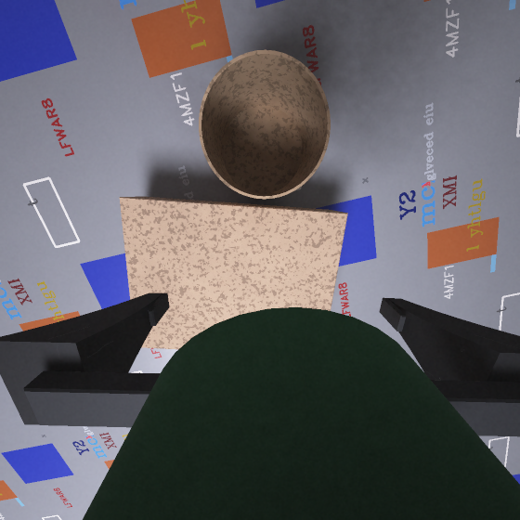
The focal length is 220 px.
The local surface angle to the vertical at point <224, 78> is 1°.
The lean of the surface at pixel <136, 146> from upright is 90°.
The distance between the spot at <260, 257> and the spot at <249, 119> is 12.5 cm.
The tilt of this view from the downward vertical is 16°.
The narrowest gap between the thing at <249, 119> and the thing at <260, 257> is 0.7 cm.
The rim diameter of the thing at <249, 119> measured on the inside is 7.9 cm.
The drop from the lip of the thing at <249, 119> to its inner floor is 6.9 cm.
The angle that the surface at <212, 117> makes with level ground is 89°.
